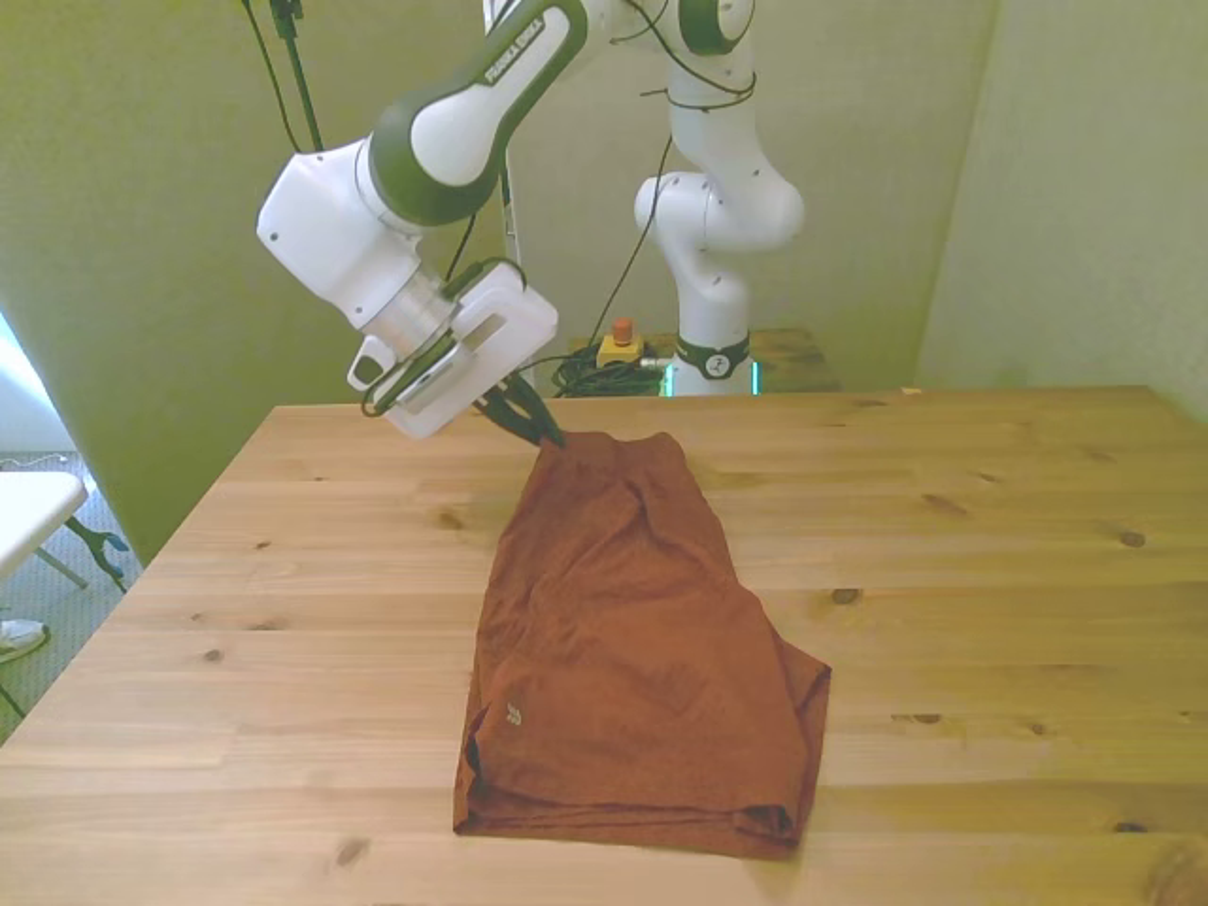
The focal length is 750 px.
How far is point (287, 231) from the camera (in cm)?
60.5
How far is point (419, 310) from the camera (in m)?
0.654
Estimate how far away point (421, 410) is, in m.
0.739
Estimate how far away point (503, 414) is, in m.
0.747
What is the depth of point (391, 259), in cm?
64.5
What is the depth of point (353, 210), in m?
0.628
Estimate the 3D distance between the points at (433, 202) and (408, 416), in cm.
23.8
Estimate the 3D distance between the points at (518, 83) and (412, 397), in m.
0.299
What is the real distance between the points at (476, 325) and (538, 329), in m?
0.057
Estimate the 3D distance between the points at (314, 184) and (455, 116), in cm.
13.4
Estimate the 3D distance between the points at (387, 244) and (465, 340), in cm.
10.6
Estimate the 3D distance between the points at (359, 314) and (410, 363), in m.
0.073
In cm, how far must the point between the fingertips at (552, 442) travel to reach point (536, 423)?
3.6
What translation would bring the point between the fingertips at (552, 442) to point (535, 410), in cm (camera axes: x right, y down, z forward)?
-1.5, -3.2, -3.1
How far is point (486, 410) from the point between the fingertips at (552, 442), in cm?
7.9
